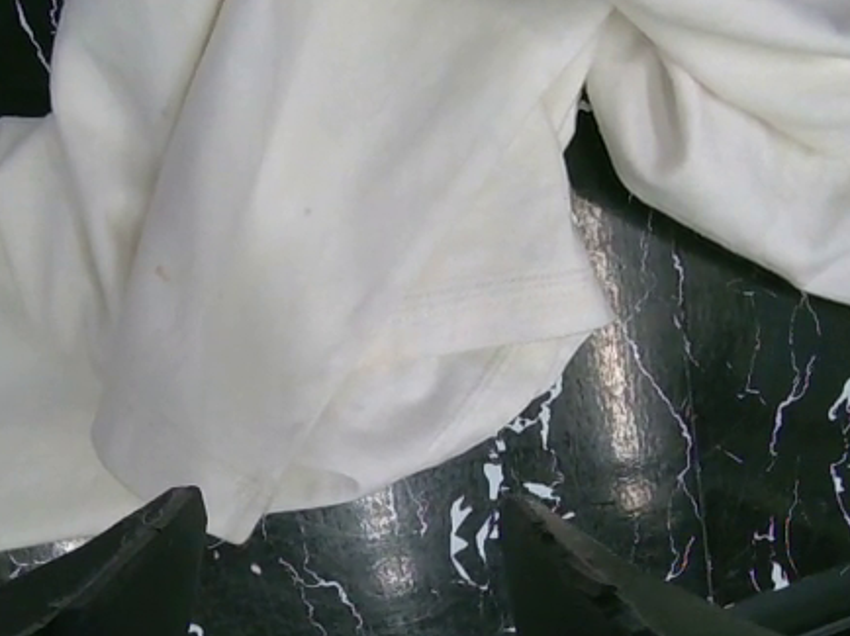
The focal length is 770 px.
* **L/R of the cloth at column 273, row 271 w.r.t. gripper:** left
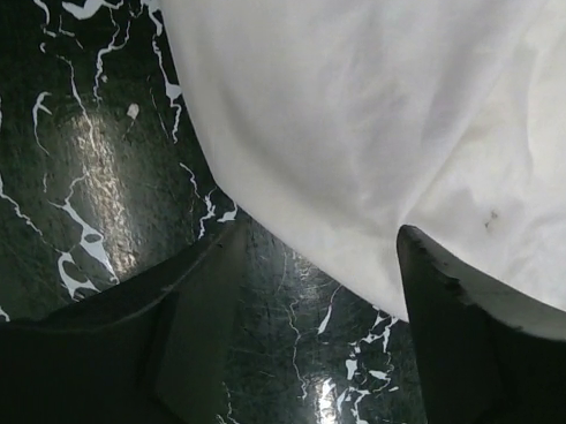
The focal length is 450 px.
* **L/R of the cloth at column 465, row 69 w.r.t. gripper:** right
